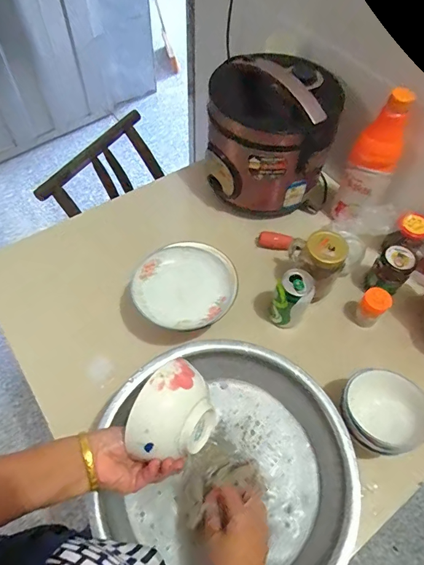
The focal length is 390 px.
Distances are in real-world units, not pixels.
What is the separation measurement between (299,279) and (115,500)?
1.615 feet

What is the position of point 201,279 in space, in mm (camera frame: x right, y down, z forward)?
(-18, -6, 693)

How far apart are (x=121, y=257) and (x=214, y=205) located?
0.838ft

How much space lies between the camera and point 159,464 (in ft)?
1.385

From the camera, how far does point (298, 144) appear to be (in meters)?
0.724

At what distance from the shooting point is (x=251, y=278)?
0.848 m

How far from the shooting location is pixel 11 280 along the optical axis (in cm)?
85.7

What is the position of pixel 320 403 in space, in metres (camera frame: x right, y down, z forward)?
(0.155, 0.173, 0.560)

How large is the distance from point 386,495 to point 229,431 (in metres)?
0.259

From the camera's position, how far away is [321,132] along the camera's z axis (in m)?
0.716

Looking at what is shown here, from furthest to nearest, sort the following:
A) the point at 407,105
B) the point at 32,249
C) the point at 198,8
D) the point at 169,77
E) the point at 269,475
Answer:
the point at 169,77 → the point at 198,8 → the point at 32,249 → the point at 407,105 → the point at 269,475

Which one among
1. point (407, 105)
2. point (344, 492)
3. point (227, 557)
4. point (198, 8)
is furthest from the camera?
point (198, 8)

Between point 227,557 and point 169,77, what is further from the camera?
point 169,77

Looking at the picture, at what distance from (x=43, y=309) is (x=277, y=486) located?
24.59 inches

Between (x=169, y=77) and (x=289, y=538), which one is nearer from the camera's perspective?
(x=289, y=538)

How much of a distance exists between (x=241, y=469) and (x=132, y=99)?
207.8cm

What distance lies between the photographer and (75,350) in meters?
0.924

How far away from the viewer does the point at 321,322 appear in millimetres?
774

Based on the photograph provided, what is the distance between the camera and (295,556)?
0.521 m

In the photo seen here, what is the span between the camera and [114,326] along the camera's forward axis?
947 mm

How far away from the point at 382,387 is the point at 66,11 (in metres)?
1.999

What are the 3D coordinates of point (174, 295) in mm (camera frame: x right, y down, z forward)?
(-64, 23, 675)

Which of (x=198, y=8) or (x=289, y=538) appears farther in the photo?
(x=198, y=8)
